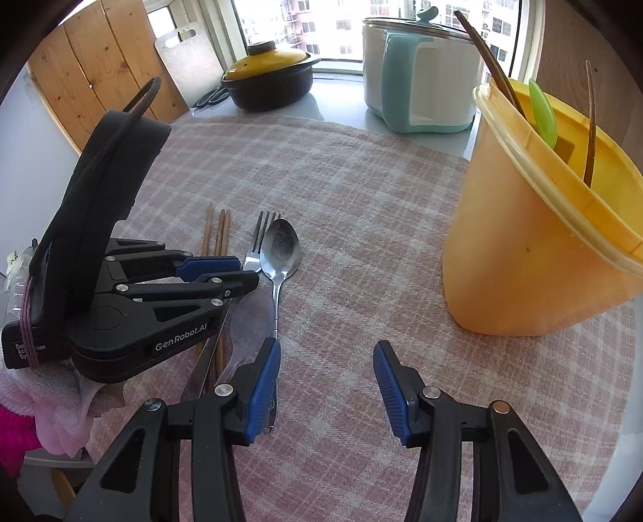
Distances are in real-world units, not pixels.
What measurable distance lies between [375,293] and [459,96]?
0.879 feet

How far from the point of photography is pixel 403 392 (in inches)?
3.09

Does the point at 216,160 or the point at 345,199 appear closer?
the point at 345,199

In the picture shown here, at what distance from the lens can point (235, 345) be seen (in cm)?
17.5

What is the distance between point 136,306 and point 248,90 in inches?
14.85

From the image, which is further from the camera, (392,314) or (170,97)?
(170,97)

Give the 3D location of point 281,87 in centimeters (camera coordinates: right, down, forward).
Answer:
(-6.7, -30.6, 30.2)

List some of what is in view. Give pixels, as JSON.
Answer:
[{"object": "yellow holder", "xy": [542, 249]}, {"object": "green spoon", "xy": [542, 112]}]

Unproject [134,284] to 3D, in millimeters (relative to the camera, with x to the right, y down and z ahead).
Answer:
(-98, 3, 100)

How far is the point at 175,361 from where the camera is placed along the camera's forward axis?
6.86 inches

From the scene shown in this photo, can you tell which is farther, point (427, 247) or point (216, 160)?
point (216, 160)

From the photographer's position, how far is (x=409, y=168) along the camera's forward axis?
0.234 m

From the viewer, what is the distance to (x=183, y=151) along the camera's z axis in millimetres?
323

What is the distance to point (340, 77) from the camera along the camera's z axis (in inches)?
15.18

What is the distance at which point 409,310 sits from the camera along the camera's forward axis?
6.76 inches

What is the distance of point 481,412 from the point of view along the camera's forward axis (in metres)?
0.067

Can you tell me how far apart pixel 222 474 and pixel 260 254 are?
17.1 centimetres

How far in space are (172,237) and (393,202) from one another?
0.773 feet
